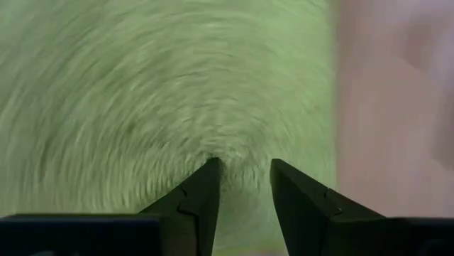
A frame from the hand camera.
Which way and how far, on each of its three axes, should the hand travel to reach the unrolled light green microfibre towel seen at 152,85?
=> 42 millimeters to the left, 40 millimeters up, 0 millimeters back
